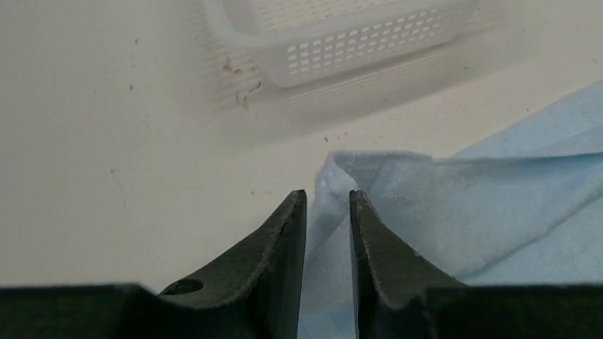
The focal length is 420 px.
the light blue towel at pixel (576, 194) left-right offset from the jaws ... Right by 7.6 in
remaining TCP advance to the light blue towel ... 4.0 in
